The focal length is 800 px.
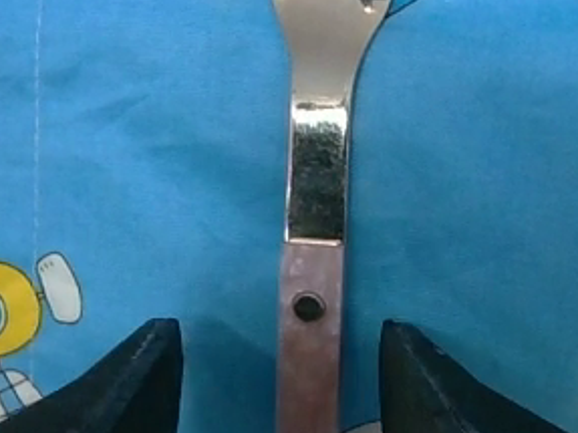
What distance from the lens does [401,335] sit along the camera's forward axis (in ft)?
0.434

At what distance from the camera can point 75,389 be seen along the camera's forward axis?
0.105 metres

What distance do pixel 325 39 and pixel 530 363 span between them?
69 mm

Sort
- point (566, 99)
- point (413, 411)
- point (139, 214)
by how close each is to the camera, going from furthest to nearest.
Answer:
point (139, 214) > point (566, 99) > point (413, 411)

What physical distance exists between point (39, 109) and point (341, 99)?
63mm

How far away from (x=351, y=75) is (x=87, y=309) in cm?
7.3

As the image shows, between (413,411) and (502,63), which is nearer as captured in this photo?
(413,411)

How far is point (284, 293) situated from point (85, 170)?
48 mm

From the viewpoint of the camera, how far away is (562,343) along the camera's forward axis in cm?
14.0

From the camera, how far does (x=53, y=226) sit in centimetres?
16.4

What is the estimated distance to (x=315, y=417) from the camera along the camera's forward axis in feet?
0.495

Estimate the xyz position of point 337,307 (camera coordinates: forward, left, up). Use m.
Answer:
(0.147, -0.009, -0.017)

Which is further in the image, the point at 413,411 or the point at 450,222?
the point at 450,222

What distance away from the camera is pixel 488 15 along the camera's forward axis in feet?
0.449

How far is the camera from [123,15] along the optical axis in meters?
0.154

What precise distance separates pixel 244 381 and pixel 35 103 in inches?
2.78

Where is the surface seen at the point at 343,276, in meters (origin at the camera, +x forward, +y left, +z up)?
(0.148, -0.010, -0.011)

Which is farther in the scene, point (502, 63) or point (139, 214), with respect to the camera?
point (139, 214)

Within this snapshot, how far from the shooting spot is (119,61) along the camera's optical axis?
0.510 feet

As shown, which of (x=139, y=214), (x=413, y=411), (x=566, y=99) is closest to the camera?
(x=413, y=411)

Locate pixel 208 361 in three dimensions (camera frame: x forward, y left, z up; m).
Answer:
(0.159, 0.016, -0.029)

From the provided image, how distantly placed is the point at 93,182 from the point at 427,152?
67mm

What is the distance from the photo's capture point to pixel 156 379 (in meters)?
0.125
